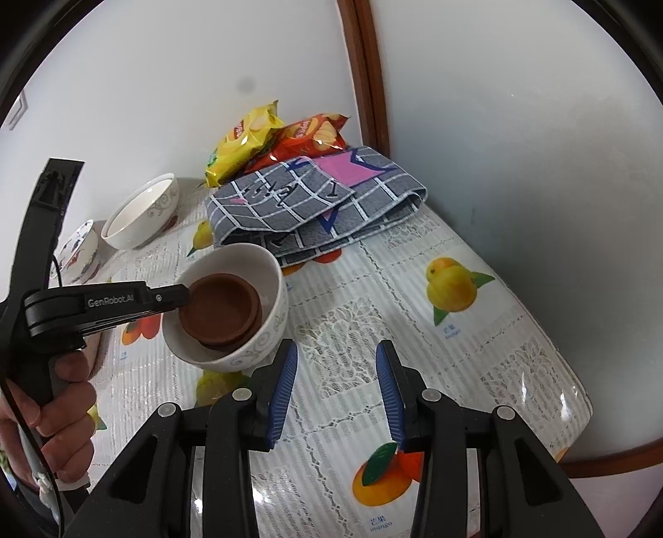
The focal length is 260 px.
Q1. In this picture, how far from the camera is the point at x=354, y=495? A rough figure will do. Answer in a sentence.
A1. That's 0.14 metres.

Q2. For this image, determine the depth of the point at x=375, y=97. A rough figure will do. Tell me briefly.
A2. Somewhere near 0.46 metres.

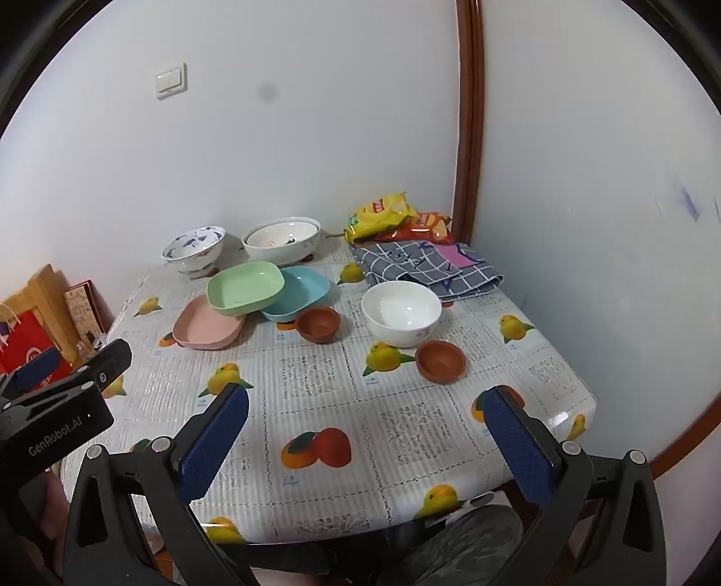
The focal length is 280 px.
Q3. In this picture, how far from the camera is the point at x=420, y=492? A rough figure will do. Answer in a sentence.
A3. That's 0.25 metres.

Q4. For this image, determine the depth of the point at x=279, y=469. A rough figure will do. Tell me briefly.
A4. Somewhere near 0.27 metres.

